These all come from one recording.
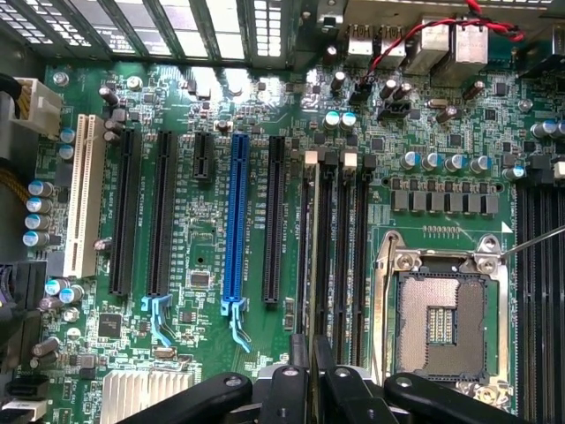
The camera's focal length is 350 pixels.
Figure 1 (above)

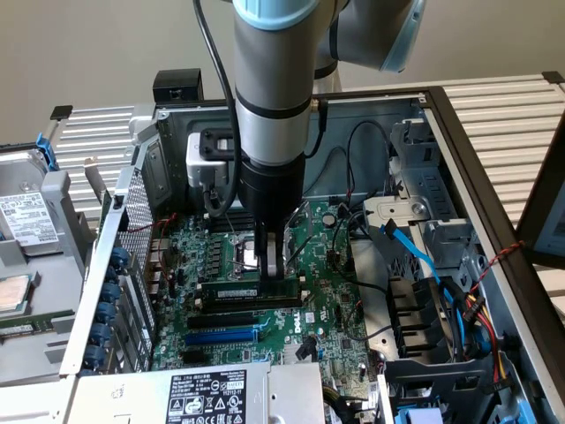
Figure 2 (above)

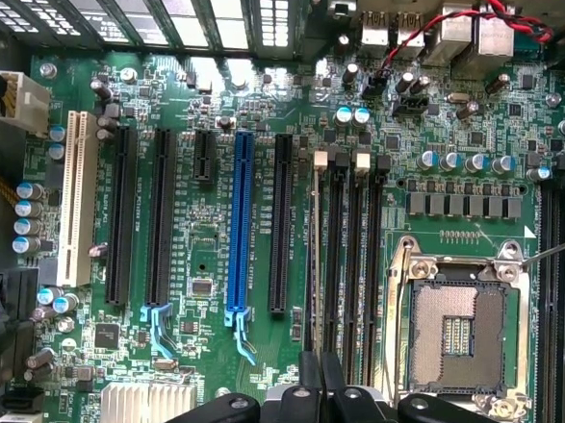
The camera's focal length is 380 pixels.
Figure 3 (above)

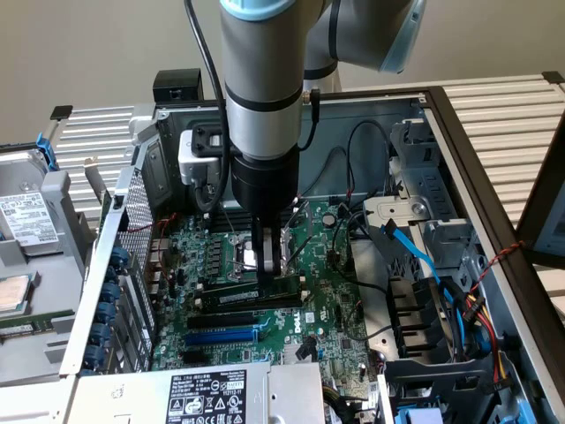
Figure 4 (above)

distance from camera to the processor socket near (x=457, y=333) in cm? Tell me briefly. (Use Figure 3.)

Maybe 19.4 cm.

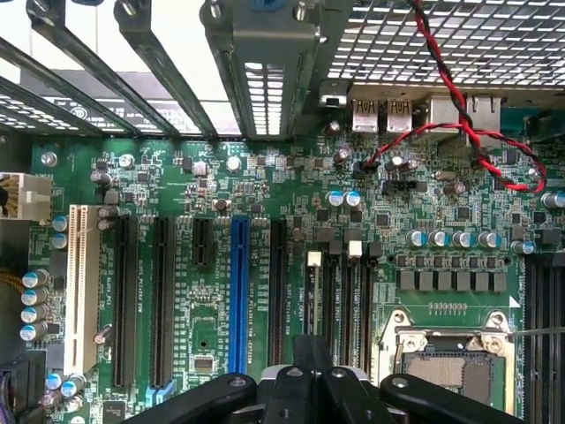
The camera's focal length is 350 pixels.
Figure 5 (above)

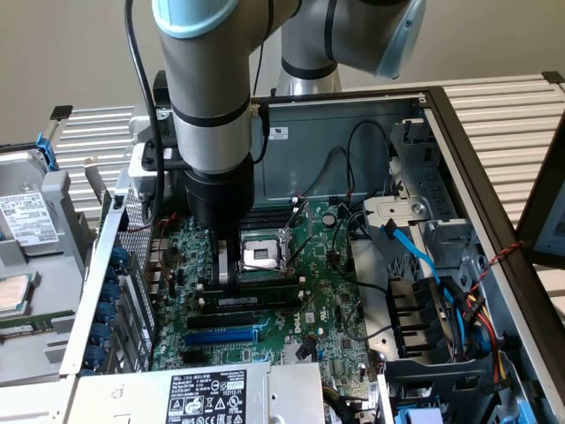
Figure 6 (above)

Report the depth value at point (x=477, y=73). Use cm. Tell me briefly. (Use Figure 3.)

Roughly 19.8 cm from the viewpoint.

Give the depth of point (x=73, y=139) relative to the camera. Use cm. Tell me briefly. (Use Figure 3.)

Close to 18.6 cm.

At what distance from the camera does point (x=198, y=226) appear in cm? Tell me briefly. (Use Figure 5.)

18.1 cm or so.

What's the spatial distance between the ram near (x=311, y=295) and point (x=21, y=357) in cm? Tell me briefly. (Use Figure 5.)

15.5 cm or so.

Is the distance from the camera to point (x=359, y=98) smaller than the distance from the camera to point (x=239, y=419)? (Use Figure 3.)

no

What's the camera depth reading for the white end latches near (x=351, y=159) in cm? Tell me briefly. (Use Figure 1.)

Approximately 18.0 cm.

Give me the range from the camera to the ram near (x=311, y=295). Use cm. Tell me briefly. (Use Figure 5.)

Looks like 19.1 cm.

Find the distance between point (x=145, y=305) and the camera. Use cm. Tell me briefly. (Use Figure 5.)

The camera is 18.9 cm from point (x=145, y=305).

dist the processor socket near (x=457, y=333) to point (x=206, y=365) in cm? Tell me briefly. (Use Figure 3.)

Just about 13.2 cm.

